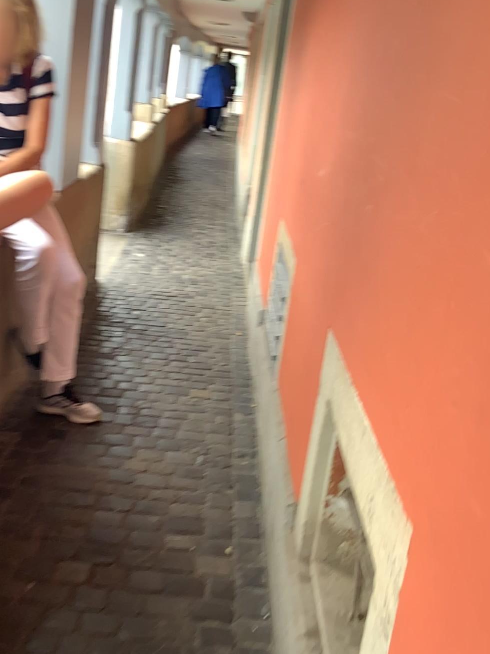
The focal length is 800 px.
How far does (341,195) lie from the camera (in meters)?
1.82

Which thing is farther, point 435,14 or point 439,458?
point 435,14

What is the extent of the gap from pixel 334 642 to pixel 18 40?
2.14 m

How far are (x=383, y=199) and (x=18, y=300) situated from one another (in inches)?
71.5

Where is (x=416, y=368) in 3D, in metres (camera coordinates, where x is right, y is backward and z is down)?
(0.23, -1.07, 0.06)

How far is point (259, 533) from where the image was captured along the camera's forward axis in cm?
241

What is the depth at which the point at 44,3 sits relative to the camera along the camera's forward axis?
3.43 meters

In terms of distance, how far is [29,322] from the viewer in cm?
296

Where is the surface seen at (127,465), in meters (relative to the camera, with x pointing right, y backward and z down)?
(-0.41, -2.75, 0.48)

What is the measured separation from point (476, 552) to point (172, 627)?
1.37 metres

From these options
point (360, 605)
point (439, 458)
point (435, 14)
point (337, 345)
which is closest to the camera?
point (439, 458)

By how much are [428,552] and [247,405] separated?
96.1 inches

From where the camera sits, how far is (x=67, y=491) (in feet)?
8.31

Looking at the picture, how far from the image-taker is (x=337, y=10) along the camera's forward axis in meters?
2.29

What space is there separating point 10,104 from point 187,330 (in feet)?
5.87

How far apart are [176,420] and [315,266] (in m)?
1.06

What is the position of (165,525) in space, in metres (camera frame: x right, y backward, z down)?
(-0.24, -2.41, 0.60)

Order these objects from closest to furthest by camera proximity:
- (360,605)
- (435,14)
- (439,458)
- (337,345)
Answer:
(439,458), (435,14), (360,605), (337,345)

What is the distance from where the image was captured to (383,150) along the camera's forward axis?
1.47m

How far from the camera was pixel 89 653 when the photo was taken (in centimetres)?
184

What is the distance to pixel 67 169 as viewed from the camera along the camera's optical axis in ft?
12.5

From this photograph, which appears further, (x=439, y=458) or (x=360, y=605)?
(x=360, y=605)
